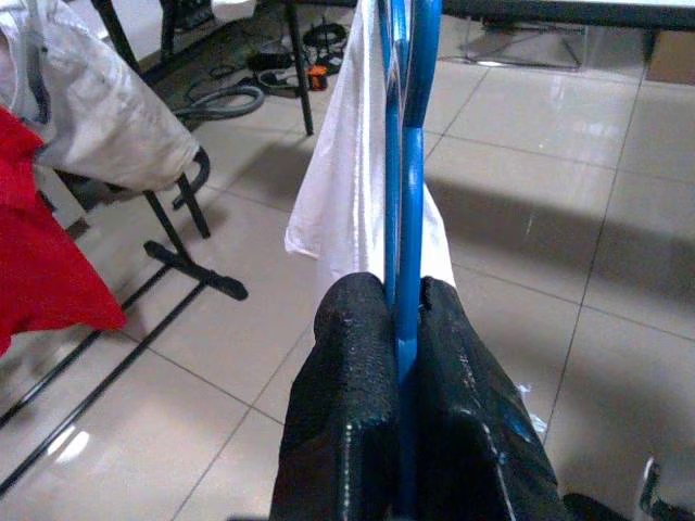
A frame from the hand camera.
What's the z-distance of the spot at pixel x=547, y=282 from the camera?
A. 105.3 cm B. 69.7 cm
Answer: A.
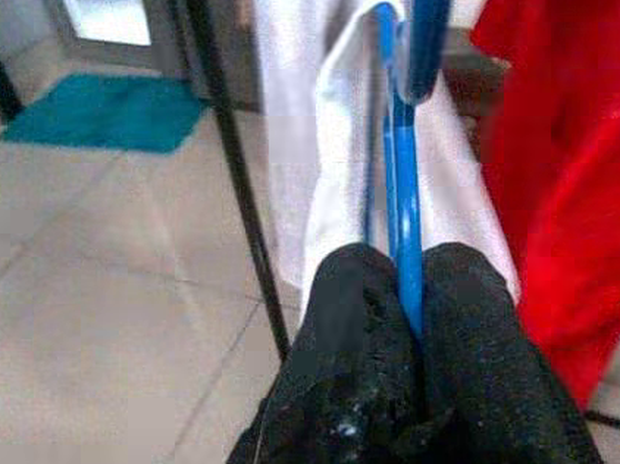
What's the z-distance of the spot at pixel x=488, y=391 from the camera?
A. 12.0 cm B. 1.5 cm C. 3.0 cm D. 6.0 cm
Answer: D.
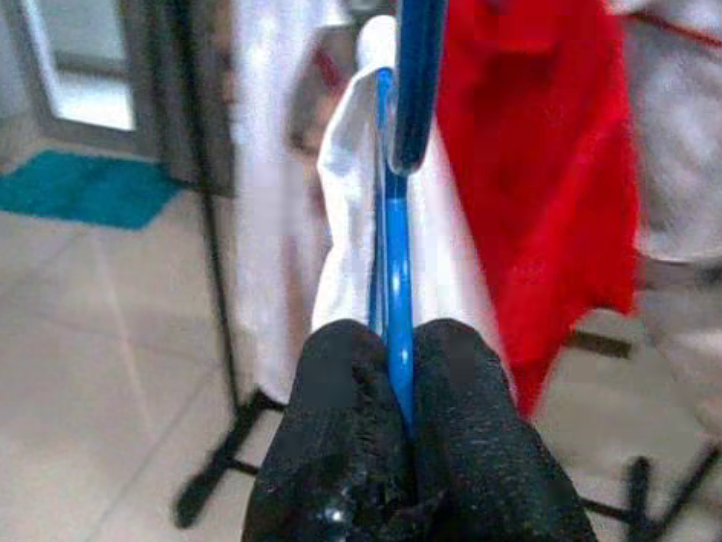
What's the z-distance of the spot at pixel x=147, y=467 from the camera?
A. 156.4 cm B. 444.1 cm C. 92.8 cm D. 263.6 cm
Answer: C.
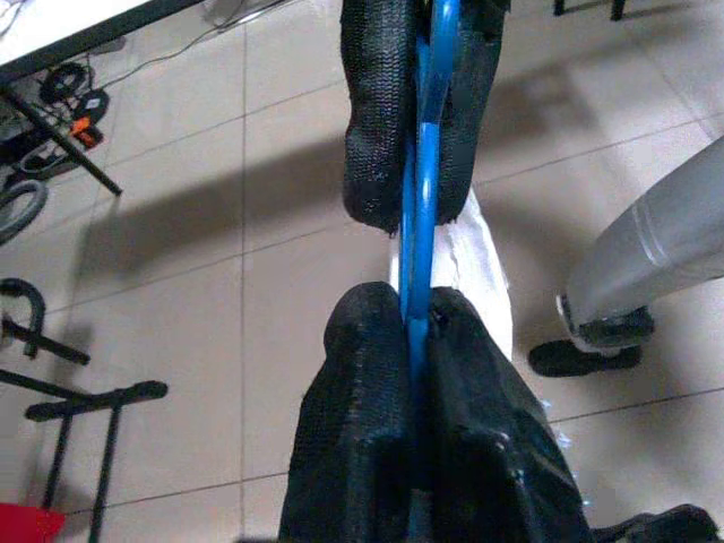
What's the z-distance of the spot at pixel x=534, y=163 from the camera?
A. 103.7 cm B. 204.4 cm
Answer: A.
